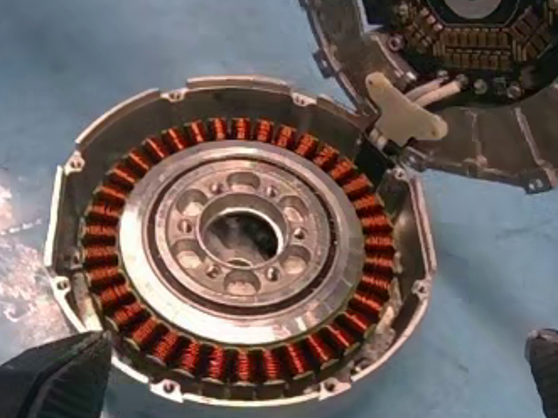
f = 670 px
| the spot at (258, 41) minus the spot at (346, 251) depth | 0.087 m |
| depth of the spot at (472, 17) | 0.149 m |
| further back: the spot at (226, 172) or the spot at (260, 336) | the spot at (226, 172) |
| the spot at (503, 336) camera range | 0.198 m |
